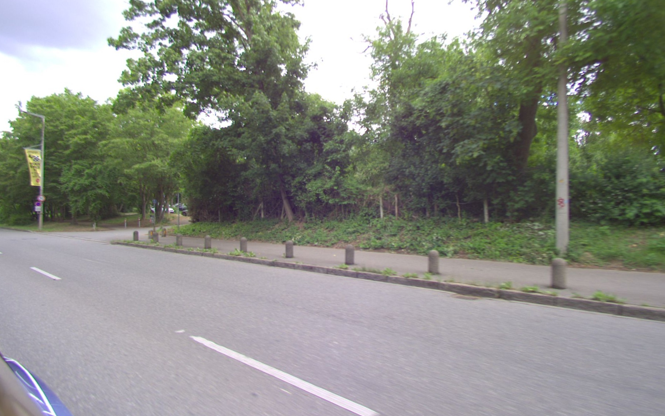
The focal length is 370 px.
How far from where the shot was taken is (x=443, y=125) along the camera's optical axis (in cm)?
1155

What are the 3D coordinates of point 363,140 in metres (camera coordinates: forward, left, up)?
(16.85, -1.41, 2.98)

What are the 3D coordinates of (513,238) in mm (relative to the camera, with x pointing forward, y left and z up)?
(10795, -5278, -863)

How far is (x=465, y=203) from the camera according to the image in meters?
15.5

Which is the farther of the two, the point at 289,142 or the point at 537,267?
the point at 289,142

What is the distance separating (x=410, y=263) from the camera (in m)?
10.3

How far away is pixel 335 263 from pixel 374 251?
292cm

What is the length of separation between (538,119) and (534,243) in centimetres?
571

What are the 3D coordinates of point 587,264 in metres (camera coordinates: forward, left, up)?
(9.28, -6.39, -1.37)

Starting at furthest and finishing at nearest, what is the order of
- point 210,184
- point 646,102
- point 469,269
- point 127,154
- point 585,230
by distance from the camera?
point 127,154 → point 210,184 → point 646,102 → point 585,230 → point 469,269

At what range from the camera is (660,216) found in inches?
381

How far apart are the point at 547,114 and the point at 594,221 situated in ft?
16.2

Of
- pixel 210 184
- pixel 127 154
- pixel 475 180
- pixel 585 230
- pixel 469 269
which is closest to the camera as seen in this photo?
pixel 469 269

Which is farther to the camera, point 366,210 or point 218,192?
point 218,192

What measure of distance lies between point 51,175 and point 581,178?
4583 centimetres

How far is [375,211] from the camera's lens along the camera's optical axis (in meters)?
16.2

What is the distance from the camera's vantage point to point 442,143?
12.7m

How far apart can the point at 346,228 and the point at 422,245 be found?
4116 mm

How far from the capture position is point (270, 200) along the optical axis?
2101cm

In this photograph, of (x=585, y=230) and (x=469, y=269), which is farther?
(x=585, y=230)

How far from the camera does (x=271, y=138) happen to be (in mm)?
17693

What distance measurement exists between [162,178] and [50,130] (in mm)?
12117

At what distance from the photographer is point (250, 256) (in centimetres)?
1291
